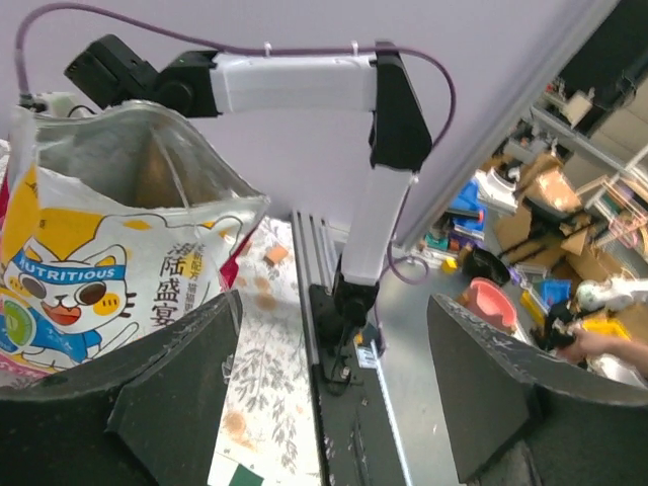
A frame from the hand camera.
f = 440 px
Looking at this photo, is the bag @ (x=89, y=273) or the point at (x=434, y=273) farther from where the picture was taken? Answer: the point at (x=434, y=273)
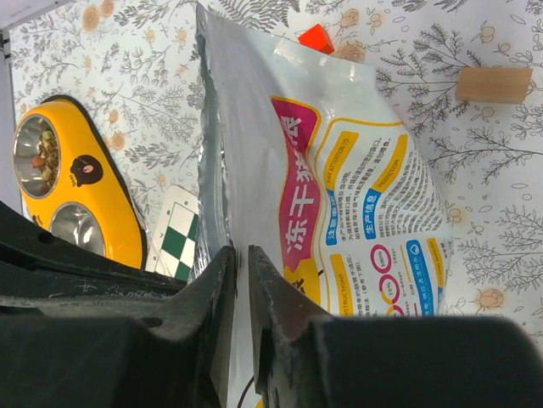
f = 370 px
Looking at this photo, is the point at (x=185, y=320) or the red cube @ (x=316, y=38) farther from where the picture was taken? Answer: the red cube @ (x=316, y=38)
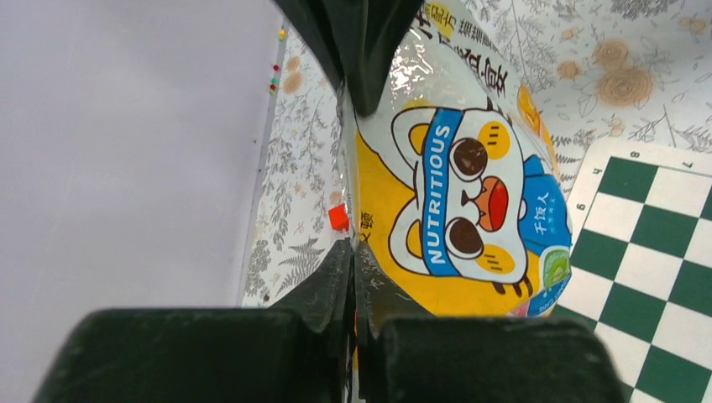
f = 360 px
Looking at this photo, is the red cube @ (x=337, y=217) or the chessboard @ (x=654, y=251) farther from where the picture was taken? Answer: the red cube
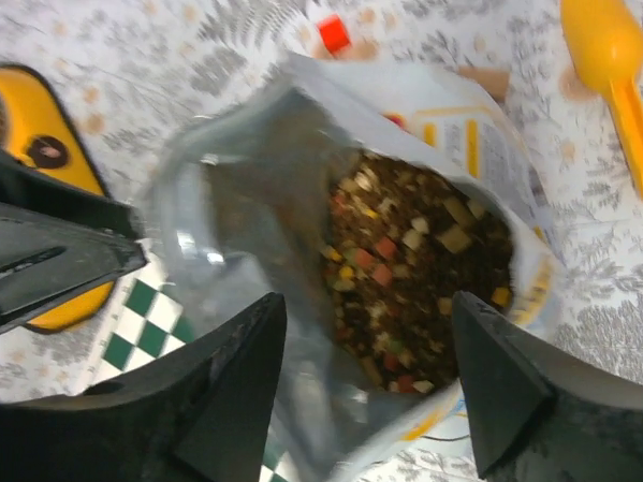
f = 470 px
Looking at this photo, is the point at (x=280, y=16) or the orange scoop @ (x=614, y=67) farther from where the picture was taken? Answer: the point at (x=280, y=16)
